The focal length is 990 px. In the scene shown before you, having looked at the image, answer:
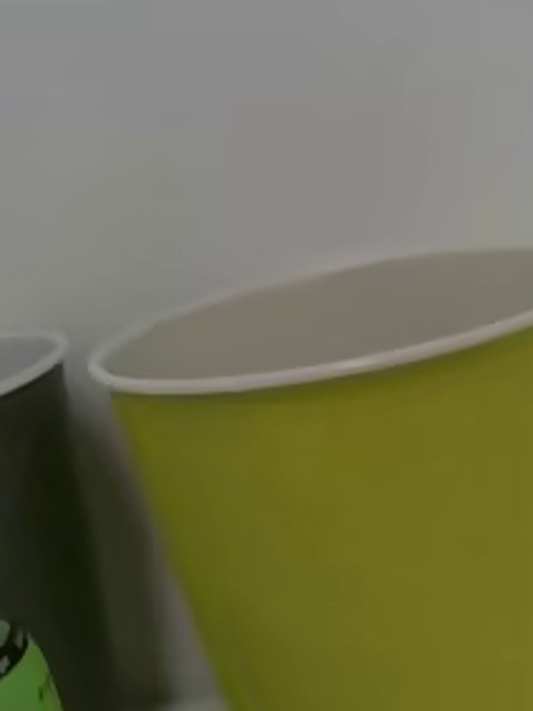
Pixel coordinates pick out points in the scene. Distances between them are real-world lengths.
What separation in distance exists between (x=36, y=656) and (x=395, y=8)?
1.009 ft

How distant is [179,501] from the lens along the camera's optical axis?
0.346m

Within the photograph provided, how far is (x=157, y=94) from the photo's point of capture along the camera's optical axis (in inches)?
18.08

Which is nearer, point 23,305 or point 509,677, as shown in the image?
point 509,677

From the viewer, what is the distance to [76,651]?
415 mm

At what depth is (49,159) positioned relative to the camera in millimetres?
473

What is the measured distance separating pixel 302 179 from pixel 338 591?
211 mm

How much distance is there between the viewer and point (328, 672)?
34.1 cm

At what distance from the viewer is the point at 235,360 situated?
47.1 cm

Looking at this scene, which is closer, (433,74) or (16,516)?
(16,516)

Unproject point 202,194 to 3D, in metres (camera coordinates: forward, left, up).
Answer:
(0.471, 0.030, 0.075)

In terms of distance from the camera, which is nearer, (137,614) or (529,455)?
(529,455)

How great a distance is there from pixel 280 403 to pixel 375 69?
20.7 centimetres

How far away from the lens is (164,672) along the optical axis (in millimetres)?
554

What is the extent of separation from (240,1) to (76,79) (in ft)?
0.272

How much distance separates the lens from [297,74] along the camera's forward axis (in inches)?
17.71

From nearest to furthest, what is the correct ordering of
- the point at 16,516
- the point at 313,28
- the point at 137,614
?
the point at 16,516 < the point at 313,28 < the point at 137,614

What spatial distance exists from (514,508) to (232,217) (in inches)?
8.39

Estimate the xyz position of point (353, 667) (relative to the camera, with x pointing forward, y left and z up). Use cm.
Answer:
(33.7, -3.0, -10.8)

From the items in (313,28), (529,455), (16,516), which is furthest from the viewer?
(313,28)

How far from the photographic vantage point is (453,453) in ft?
1.008

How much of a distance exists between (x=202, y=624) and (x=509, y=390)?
15.5 cm

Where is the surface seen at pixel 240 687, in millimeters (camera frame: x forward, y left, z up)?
(374, 10, -128)
